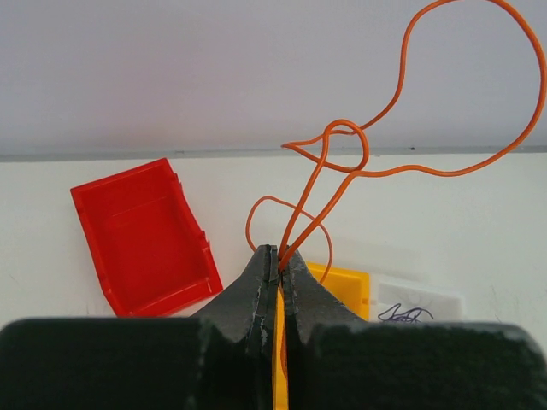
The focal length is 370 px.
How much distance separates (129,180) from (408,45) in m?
0.393

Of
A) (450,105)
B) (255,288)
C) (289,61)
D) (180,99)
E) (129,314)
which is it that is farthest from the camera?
(450,105)

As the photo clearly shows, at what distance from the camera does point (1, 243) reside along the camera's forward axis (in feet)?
1.611

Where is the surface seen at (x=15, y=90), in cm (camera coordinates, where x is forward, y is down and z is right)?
(46.4, -14.3, -32.2)

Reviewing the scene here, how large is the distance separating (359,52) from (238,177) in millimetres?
250

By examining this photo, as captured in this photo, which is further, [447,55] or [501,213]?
[501,213]

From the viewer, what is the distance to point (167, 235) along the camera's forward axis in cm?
50.9

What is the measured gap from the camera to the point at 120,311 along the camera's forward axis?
1.339 feet

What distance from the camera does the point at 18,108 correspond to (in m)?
0.490

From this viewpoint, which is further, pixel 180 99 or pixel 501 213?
pixel 501 213

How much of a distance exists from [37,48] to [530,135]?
774 millimetres

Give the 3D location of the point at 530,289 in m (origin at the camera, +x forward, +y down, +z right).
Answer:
(0.529, 0.125, 0.381)

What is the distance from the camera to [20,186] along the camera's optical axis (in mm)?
534

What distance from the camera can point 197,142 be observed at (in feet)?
1.917

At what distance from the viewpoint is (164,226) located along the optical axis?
51.5cm

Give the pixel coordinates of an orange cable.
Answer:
(431, 171)

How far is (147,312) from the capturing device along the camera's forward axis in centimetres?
42.3

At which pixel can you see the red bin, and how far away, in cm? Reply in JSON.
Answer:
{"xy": [144, 235], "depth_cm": 50.7}

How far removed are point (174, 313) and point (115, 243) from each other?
0.412ft
